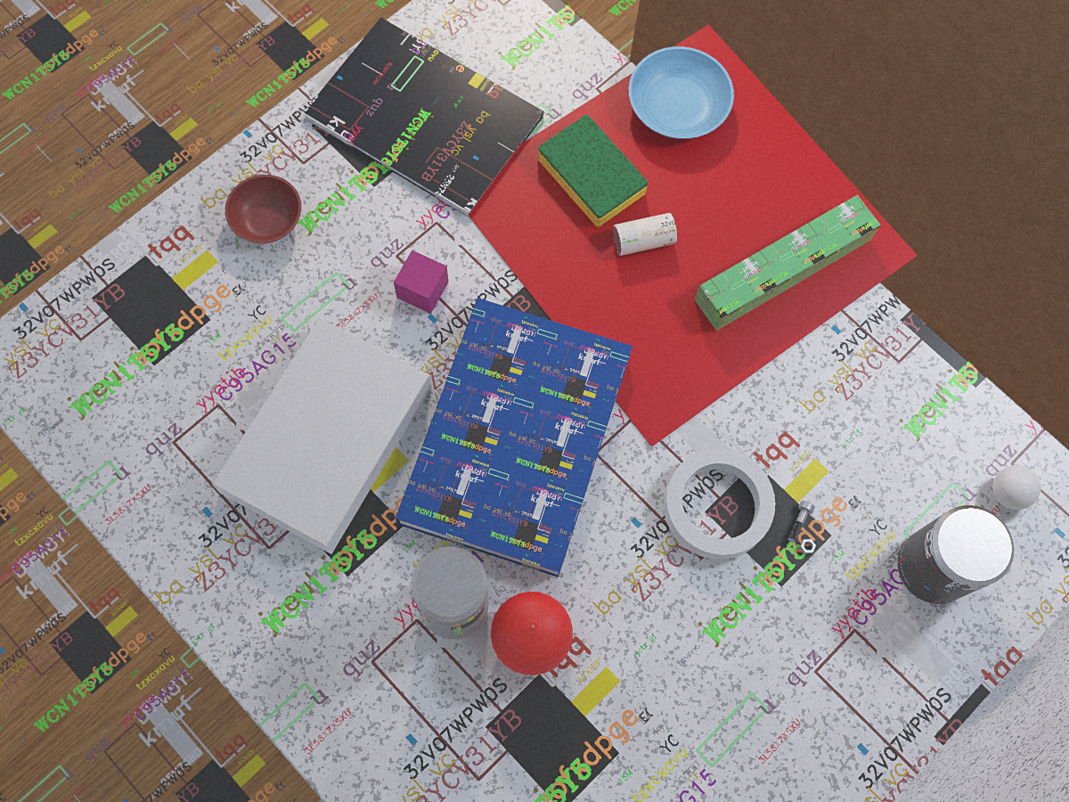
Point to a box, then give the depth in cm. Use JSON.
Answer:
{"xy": [323, 435], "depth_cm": 117.9}

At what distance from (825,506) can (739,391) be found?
0.472ft

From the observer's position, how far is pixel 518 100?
1.33 metres

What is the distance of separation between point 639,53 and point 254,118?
2.149 ft

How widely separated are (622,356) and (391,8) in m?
1.16

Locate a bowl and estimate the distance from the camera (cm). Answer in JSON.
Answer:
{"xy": [681, 93], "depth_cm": 134.7}

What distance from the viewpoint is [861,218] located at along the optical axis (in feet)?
4.15

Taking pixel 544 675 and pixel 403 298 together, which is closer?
pixel 544 675

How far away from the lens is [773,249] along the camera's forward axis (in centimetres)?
125.2

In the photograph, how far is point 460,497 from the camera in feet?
3.85

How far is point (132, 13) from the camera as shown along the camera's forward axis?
2.11 metres

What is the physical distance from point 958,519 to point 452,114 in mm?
673

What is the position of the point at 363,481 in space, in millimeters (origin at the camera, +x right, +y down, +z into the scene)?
(-165, 78, 1166)

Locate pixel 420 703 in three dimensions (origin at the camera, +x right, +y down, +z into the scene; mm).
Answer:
(-107, 284, 1138)

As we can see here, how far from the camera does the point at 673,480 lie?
3.896 ft

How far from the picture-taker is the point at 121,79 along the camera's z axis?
2.07 m

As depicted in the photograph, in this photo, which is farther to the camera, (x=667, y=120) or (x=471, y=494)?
(x=667, y=120)

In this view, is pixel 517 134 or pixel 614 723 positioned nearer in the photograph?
pixel 614 723

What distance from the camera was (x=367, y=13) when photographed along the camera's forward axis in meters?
2.12
